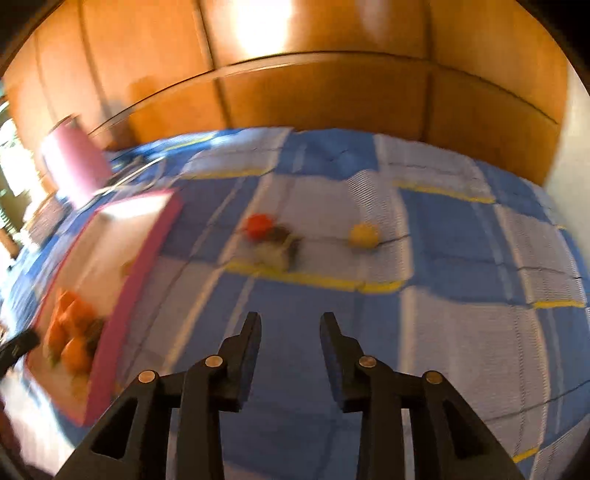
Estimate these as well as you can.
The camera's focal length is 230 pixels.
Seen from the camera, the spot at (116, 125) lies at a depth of 413 millimetres.
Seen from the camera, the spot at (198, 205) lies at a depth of 284 millimetres.
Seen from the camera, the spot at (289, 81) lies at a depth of 316 millimetres.
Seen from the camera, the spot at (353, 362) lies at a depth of 76 millimetres.
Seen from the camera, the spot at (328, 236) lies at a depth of 220 millimetres.
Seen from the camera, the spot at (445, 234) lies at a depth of 202 millimetres.
